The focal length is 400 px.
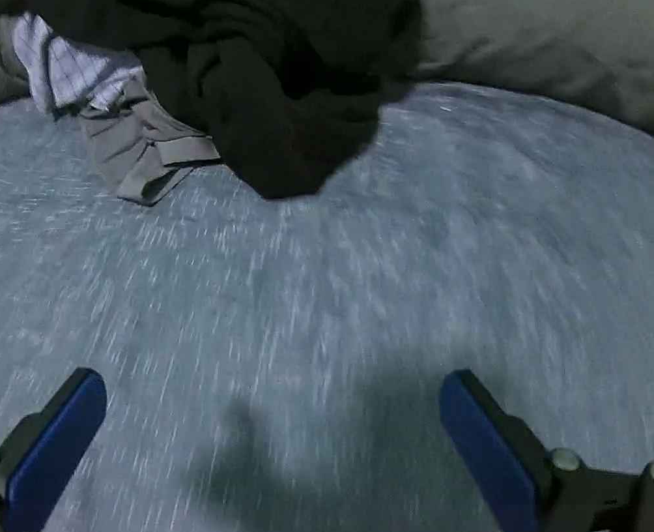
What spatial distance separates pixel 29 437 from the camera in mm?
70

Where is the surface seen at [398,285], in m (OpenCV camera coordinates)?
(0.044, 0.012, 0.243)

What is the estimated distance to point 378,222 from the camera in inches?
10.49

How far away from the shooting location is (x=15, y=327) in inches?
8.18

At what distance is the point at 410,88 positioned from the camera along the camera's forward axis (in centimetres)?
32.5

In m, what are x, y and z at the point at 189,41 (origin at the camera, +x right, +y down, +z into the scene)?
(-0.098, -0.169, 0.253)

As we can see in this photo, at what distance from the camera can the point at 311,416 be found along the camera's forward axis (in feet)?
0.662

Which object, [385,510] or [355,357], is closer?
[385,510]

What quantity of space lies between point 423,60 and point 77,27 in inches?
11.90

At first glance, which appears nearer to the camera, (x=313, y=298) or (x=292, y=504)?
(x=292, y=504)

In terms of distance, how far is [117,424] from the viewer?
18.8cm

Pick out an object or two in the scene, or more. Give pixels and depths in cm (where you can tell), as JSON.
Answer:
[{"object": "black garment", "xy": [248, 27], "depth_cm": 24.6}, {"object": "long grey duvet roll", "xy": [587, 7]}, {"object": "pale checked shirt", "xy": [72, 62], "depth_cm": 26.9}, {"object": "grey garment", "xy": [144, 154], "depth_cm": 28.1}]

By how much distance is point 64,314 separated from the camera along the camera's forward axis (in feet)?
0.716

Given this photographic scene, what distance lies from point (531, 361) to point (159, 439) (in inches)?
8.62

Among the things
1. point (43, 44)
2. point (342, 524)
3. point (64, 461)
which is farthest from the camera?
point (43, 44)

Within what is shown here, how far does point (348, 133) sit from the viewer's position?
286 mm

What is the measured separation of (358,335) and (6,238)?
27.9 cm

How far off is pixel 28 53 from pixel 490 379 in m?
0.458
